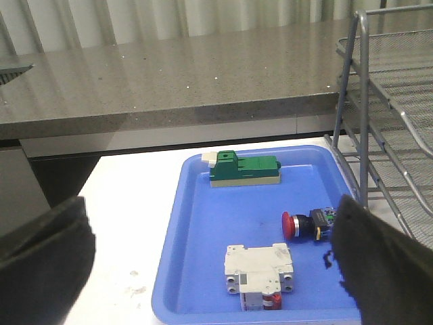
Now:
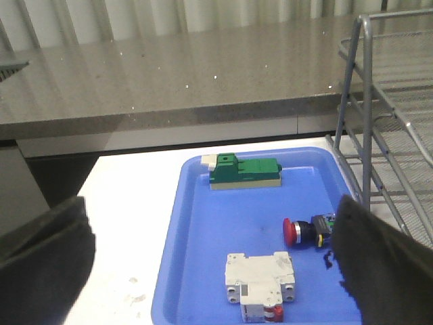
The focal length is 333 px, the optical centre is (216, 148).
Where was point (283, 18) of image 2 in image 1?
[283, 23]
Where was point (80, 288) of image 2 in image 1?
on the gripper
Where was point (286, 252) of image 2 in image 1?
[285, 244]
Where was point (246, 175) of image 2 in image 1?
[246, 172]
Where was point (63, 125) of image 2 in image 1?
[66, 124]
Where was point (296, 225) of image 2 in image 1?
[295, 218]
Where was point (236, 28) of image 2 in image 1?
[236, 32]
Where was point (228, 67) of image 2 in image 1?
[228, 69]
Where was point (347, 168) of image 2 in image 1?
[345, 166]
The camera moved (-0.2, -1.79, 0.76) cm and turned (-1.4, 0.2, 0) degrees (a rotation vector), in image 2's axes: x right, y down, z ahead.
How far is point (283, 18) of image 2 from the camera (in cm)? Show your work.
Match in image 1: (283, 23)
Lens distortion: small
Corrected for the turn = (283, 23) rotated by (1.4, -0.2, 0) degrees = (282, 14)
Shift in y = 14 − 18 = -4 px, too small to triangulate
Estimated depth ≈ 111.0 cm
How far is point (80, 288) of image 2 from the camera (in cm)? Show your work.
Match in image 1: it moves with the camera, so can't triangulate
Estimated depth ≈ 10.5 cm
